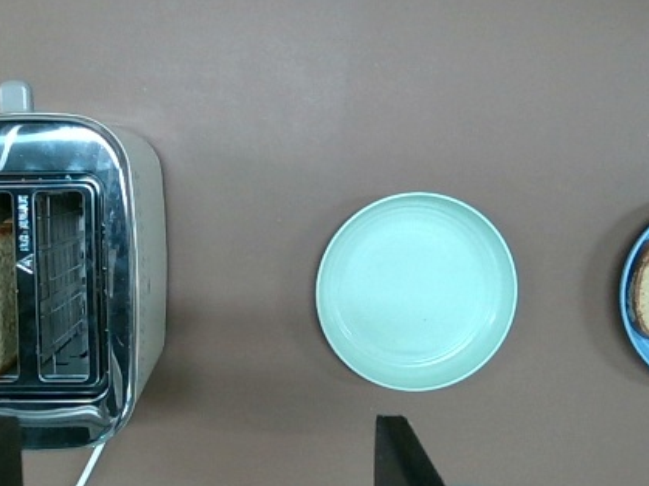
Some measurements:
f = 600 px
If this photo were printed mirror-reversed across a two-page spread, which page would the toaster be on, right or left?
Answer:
Right.
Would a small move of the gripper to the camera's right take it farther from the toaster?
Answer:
Yes.
